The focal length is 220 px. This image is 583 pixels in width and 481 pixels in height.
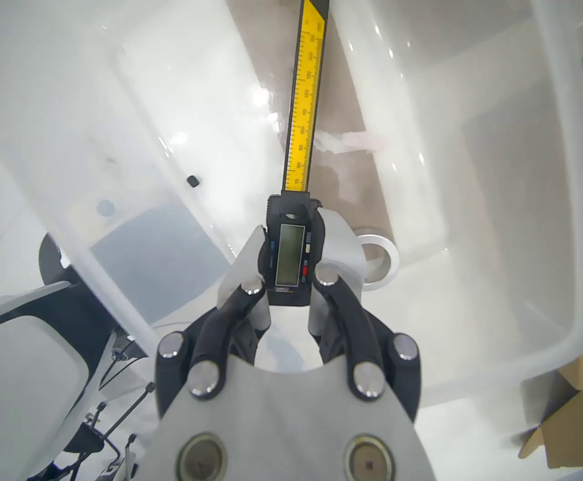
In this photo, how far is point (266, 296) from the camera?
8.7 cm

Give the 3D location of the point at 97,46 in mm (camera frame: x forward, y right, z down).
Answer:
(142, -141, -135)

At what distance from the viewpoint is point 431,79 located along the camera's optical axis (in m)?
0.133

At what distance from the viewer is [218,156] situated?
163 millimetres

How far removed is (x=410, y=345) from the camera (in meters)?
0.068

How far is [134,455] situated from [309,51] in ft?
8.810

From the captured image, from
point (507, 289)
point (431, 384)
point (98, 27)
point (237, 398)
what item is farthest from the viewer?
point (431, 384)

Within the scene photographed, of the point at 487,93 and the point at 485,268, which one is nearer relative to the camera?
the point at 487,93

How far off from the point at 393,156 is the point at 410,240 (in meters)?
0.066

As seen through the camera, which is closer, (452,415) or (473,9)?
(473,9)

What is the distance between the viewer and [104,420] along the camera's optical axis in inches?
59.12

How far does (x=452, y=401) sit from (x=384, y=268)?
0.674 feet

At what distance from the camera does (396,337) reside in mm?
70

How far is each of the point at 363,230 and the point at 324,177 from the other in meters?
0.051

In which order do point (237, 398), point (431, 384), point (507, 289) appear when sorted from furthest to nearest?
point (431, 384)
point (507, 289)
point (237, 398)

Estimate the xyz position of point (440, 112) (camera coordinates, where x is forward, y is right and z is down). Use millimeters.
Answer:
(139, 99, -79)

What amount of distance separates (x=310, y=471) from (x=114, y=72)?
0.239 m

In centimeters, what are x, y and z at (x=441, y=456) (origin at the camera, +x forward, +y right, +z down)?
(27.2, 20.9, 31.4)

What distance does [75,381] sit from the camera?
28.9 centimetres

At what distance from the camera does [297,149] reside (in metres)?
0.122

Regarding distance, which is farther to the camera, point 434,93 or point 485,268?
point 485,268

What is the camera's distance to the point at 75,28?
138 mm

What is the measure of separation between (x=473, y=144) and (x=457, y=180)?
25 millimetres
